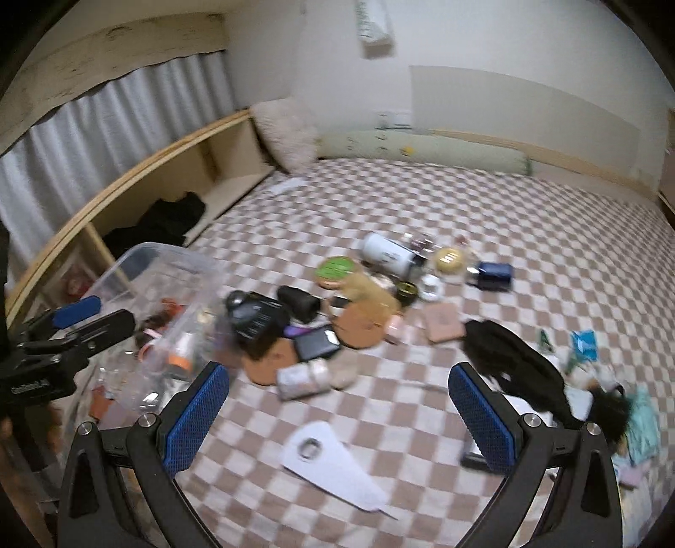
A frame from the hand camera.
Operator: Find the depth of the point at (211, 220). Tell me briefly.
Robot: Close to 29.9 in.
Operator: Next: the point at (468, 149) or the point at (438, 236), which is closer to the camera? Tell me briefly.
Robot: Should be the point at (438, 236).
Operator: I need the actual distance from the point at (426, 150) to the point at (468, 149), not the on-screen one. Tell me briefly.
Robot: Best guess: 6.7 in.
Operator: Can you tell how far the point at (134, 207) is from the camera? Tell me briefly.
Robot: About 26.2 in from the camera.
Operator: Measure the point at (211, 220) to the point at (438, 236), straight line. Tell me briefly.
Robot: Roughly 27.1 in in a straight line.
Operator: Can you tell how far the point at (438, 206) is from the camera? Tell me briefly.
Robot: Around 27.0 in.
